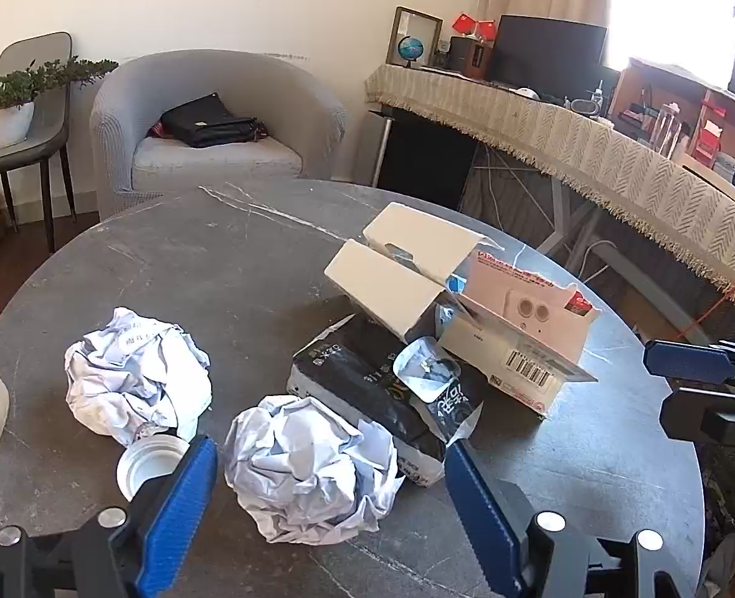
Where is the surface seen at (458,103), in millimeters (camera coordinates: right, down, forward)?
(309, -648, 1129)

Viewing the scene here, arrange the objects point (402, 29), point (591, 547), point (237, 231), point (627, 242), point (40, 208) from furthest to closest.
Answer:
point (402, 29) → point (40, 208) → point (627, 242) → point (237, 231) → point (591, 547)

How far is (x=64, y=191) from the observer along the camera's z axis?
1190 millimetres

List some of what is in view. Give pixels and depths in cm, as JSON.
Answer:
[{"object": "round grey marble worktop", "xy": [220, 253], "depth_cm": 24.3}, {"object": "barcode", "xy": [527, 368], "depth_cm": 18.1}, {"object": "black tissue pack", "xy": [370, 390], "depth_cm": 14.1}, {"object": "crumpled paper ball", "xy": [311, 469], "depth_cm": 9.6}, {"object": "small white lid", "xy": [148, 462], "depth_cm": 11.0}, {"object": "white folded carton", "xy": [401, 266], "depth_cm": 18.2}]

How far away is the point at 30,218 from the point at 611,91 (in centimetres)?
222.6

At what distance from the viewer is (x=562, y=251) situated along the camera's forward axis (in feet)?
3.859

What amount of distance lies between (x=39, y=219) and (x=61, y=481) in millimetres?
1755

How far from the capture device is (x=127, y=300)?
0.607 ft

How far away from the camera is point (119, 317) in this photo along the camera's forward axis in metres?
0.129

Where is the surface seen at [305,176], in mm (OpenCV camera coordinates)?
(-172, -359, 1063)

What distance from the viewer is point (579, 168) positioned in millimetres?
784

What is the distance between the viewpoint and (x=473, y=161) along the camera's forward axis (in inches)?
65.50

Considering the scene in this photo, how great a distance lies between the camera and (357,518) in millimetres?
96

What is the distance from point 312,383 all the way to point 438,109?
130.9cm

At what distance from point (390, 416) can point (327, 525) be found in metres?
0.048

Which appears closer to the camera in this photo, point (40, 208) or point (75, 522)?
point (75, 522)

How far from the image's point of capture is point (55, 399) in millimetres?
122

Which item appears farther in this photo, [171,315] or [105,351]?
[171,315]
